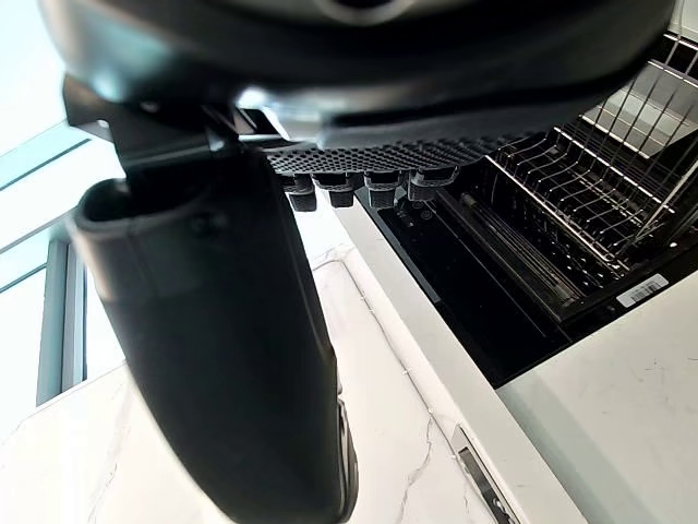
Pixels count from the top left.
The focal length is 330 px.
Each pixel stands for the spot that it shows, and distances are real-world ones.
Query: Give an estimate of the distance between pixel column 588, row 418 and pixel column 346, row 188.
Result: 33.5 cm.
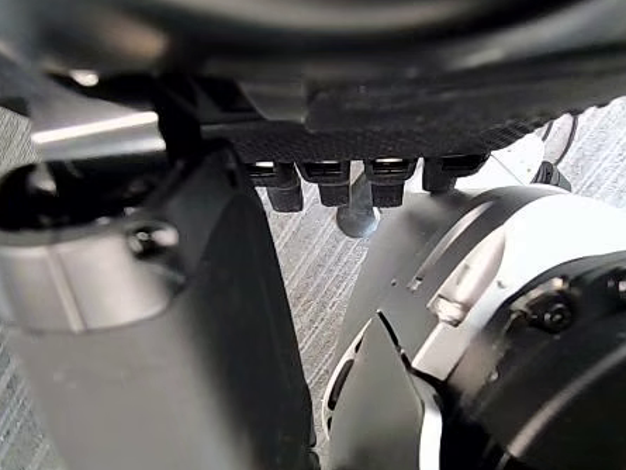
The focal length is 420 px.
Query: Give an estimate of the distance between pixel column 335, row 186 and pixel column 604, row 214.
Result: 7.7 cm.
